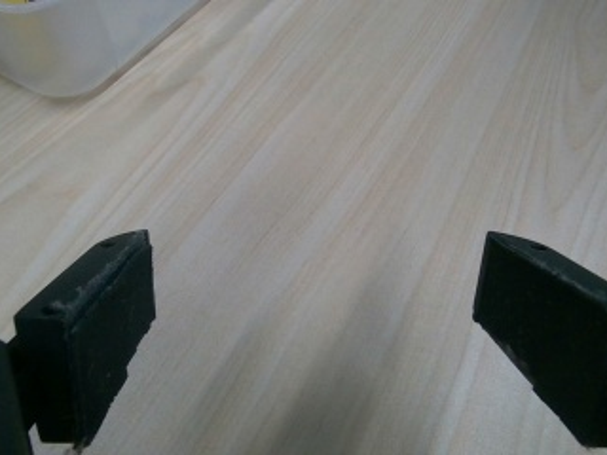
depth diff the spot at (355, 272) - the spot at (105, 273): 80 mm
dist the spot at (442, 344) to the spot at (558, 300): 70 mm
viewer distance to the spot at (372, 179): 174 mm
